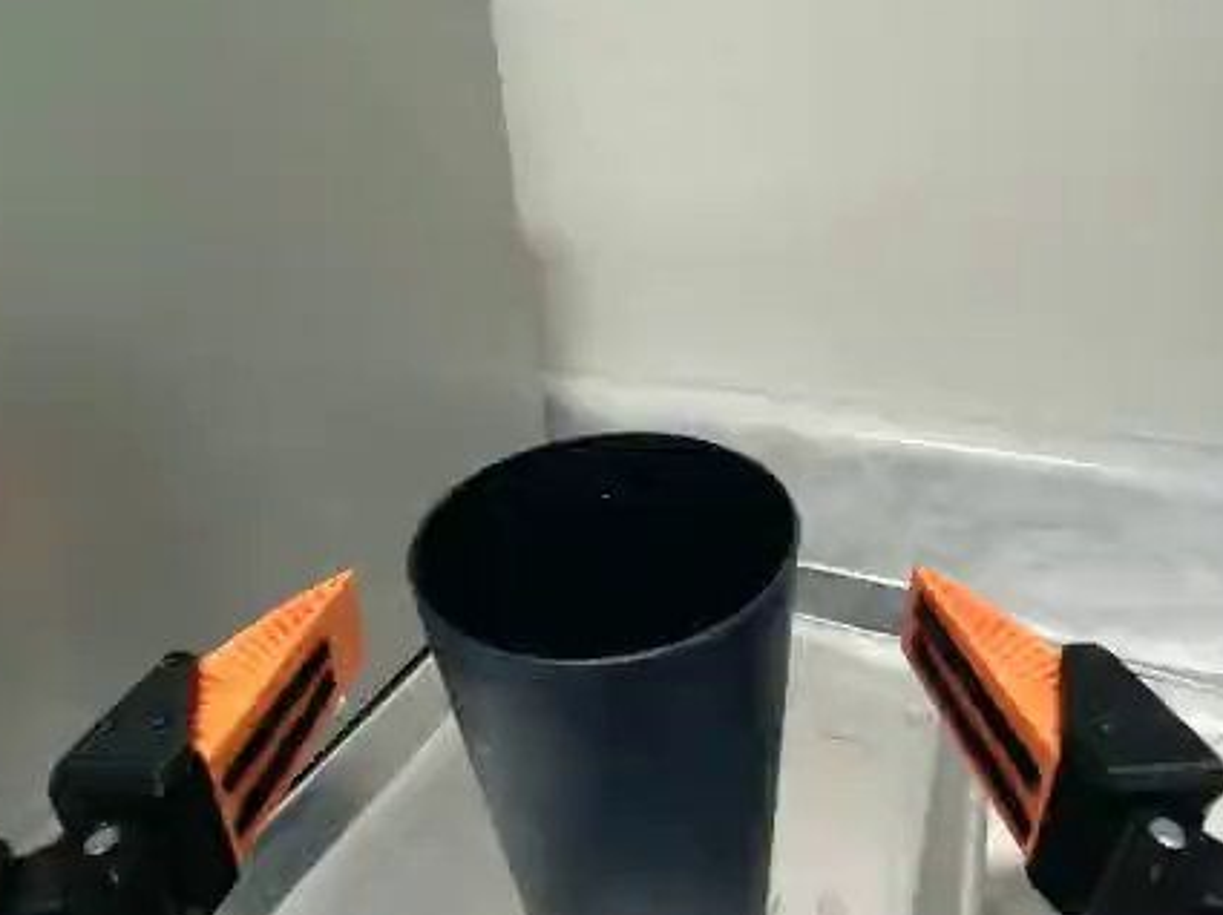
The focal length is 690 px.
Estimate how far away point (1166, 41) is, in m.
0.26
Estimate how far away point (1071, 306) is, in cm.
31.3
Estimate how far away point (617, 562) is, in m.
0.20
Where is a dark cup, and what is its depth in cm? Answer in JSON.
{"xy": [605, 579], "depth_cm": 20.5}
